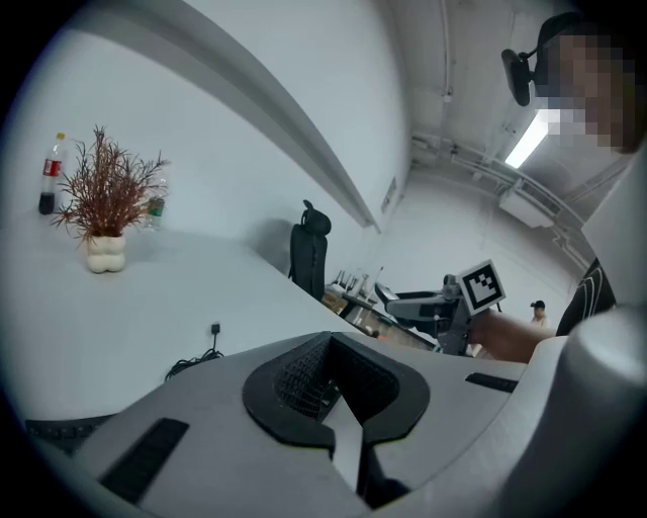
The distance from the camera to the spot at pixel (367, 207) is 1.648 meters.
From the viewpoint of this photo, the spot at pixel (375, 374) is 0.062 meters away.
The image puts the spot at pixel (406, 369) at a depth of 0.054 meters.
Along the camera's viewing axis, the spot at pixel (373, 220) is 2.065 meters out.
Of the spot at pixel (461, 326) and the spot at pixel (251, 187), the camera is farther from the spot at pixel (251, 187).
